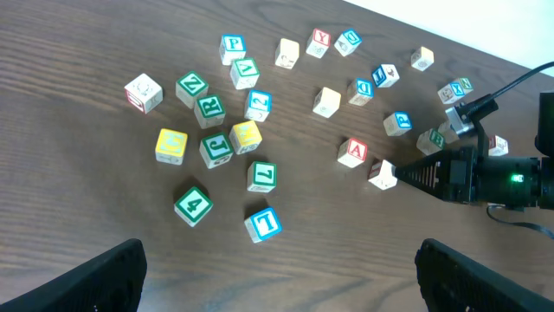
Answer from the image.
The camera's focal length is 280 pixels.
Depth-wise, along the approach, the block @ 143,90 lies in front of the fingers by 26.3 cm.
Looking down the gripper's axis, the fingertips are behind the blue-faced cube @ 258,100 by 30.5 cm.
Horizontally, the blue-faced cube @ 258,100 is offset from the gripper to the left.
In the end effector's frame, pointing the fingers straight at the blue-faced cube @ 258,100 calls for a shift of 2.8 cm to the left and 2.8 cm down.
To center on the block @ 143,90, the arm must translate left.
